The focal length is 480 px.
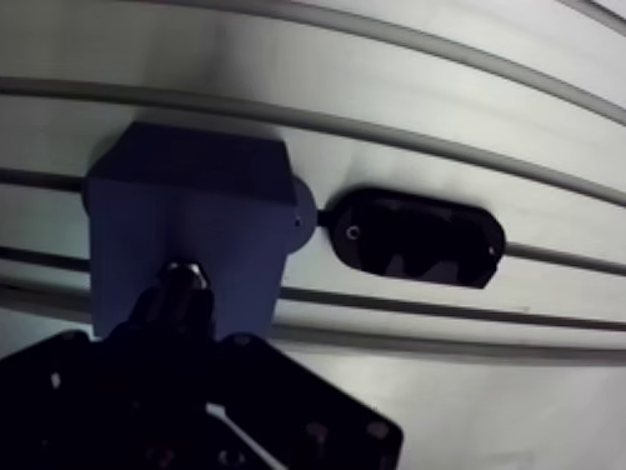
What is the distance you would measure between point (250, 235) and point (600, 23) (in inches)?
8.67

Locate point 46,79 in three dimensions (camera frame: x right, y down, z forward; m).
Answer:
(-0.129, -0.079, 0.201)

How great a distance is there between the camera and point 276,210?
168 mm

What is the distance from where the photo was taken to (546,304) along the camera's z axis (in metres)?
0.301

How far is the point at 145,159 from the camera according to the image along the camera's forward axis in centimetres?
17.5

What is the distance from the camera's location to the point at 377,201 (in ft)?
0.786

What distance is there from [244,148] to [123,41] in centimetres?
7.6

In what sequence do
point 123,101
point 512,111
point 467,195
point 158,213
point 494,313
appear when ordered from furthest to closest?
point 494,313
point 467,195
point 512,111
point 123,101
point 158,213

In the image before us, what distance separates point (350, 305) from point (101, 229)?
0.161m

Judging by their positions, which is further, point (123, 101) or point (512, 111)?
point (512, 111)

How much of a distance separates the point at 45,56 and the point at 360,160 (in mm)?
163

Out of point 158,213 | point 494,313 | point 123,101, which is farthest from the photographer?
point 494,313

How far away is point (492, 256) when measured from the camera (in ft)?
0.785

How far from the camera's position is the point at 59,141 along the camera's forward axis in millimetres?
212

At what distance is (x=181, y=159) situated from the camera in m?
0.183

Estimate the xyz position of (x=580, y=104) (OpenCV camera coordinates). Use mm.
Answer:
(157, -76, 240)

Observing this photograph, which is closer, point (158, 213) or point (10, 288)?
point (158, 213)

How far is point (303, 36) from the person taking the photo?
203 mm

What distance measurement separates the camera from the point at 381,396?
1.016 ft

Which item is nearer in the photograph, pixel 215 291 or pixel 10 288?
pixel 215 291

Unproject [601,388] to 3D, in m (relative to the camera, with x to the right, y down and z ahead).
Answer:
(0.253, 0.128, 0.344)

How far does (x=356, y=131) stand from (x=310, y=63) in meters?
0.043

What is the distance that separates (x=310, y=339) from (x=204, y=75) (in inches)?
6.43
